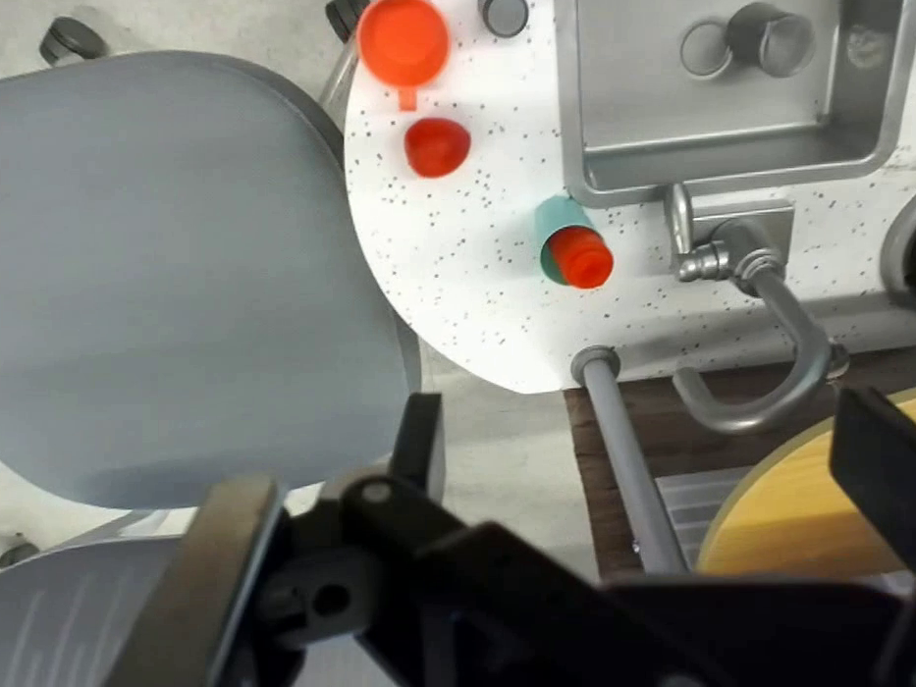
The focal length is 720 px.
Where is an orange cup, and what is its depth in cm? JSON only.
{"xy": [404, 30], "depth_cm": 43.5}
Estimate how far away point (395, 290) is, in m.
0.577
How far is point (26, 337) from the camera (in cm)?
66.6
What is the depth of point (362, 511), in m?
0.108
